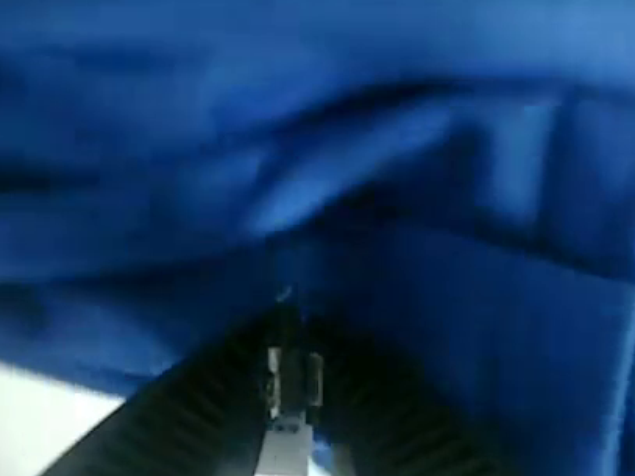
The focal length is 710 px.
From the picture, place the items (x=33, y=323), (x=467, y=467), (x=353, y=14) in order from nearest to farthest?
(x=467, y=467), (x=353, y=14), (x=33, y=323)

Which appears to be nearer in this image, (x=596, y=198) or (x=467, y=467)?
(x=467, y=467)

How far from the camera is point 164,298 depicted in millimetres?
145

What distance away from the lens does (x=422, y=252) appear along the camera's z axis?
0.434 feet

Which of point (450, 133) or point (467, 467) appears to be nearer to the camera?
point (467, 467)

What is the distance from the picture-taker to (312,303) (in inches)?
5.48

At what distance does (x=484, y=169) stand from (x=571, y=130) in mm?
17

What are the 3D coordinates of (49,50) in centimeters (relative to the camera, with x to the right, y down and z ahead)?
(-4.7, -3.3, 12.5)

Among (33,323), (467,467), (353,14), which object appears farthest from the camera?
(33,323)

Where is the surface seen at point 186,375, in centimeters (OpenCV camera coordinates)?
(-2.0, 2.1, 11.0)

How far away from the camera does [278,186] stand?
130mm

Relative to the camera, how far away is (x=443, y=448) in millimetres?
95

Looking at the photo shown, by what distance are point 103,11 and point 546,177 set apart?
8.3cm

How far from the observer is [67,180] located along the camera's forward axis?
0.136m

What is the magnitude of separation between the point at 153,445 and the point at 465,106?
0.075 m

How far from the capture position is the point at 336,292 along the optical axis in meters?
0.138

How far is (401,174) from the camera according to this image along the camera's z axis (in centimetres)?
13.0

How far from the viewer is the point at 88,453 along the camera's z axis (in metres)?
0.091

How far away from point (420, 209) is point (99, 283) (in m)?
0.067

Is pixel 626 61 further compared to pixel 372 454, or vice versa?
pixel 626 61

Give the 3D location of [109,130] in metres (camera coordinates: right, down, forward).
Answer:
(-0.038, -0.020, 0.130)

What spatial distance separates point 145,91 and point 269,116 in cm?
2.2
